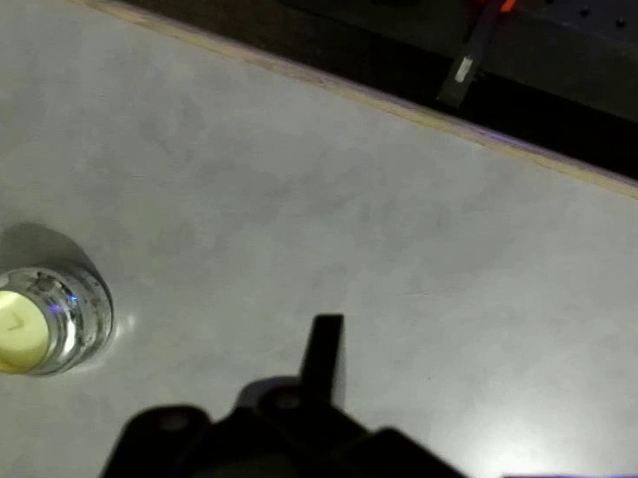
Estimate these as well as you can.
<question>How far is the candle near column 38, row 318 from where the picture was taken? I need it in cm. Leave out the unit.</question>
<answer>43.9</answer>
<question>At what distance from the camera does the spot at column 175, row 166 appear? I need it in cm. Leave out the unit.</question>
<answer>47.1</answer>
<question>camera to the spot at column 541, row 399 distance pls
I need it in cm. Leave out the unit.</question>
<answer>43.5</answer>
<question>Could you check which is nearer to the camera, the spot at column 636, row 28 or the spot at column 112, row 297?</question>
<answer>spot at column 636, row 28</answer>
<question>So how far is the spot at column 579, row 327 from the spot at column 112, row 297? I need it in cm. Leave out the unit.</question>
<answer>33.7</answer>
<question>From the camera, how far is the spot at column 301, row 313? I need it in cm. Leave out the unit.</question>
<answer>46.4</answer>
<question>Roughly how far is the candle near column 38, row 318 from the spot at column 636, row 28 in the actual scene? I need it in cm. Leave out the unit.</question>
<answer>43.6</answer>
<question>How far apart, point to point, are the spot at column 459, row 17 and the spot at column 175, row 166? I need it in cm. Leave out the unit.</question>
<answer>22.4</answer>
